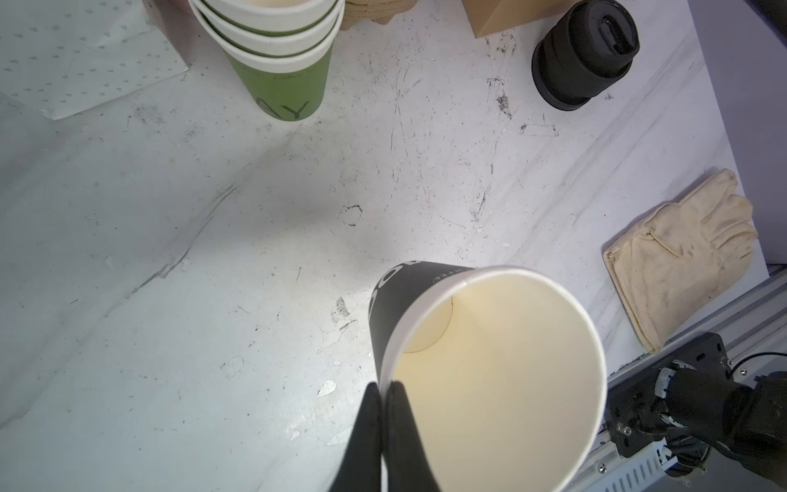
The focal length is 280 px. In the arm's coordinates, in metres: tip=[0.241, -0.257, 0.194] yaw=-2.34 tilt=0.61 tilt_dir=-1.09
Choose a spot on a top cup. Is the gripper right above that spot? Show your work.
Top cup: at (271, 17)
Where the gripper would land: (343, 320)
Error right in the picture ≈ -0.046 m
Error up in the picture ≈ 0.154 m
Picture right, in the arm's axes = (cos(yaw), sin(yaw)) = (cos(-2.34), sin(-2.34)) = (-0.696, -0.718)
Picture up, in the arm's axes = (-sin(yaw), cos(yaw)) = (0.718, -0.696)
Move = error right × picture right + error up × picture up = -0.046 × (-0.696, -0.718) + 0.154 × (0.718, -0.696) = (0.143, -0.074) m
Goal = tip + move = (0.241, -0.257) + (0.143, -0.074) = (0.384, -0.331) m
Distance to move = √(0.143² + (-0.074)²) = 0.161 m
Lined up (within 0.02 m)? 0.161 ≥ 0.02, so no
